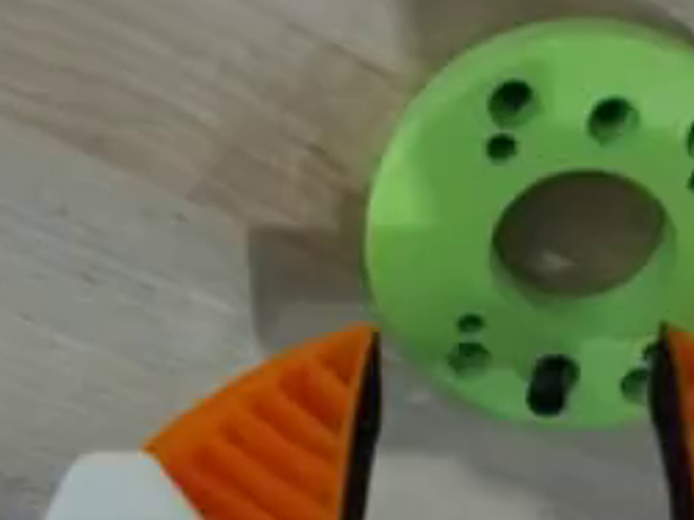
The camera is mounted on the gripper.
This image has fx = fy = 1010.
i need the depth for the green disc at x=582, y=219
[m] From the lens, the green disc at x=582, y=219 is about 0.225 m away.
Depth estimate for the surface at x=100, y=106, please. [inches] The surface at x=100, y=106 appears at a camera distance of 9.0 in.
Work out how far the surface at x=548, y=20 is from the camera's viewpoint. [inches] From the viewpoint of this photo, the surface at x=548, y=20 is 8.3 in away.
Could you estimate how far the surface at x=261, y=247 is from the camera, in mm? The surface at x=261, y=247 sits 238 mm from the camera.
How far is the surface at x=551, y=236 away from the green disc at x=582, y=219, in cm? The vector from the surface at x=551, y=236 to the green disc at x=582, y=219 has a length of 0.8 cm.
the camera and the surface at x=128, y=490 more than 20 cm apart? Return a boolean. false
